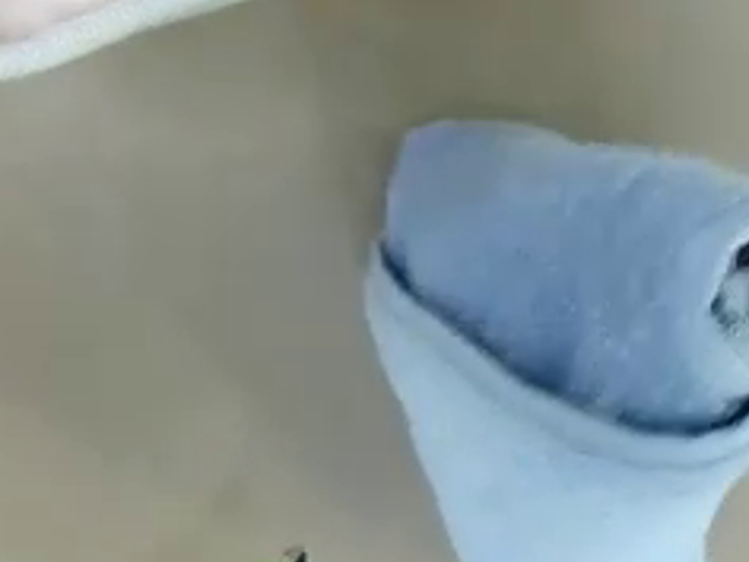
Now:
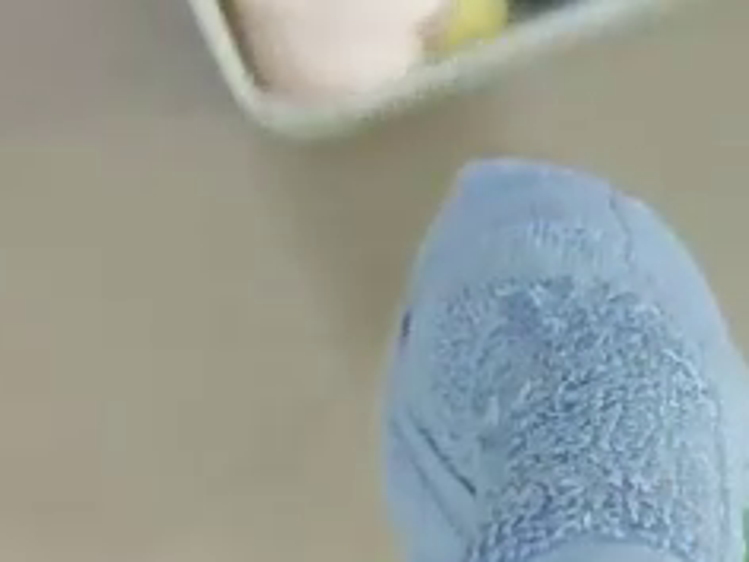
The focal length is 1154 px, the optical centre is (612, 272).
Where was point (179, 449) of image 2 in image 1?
out of view
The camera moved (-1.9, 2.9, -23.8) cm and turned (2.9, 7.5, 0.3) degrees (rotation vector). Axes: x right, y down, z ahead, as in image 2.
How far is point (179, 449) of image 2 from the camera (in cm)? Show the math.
Same point in image 1: out of view, so can't triangulate
Depth ≈ 55.3 cm
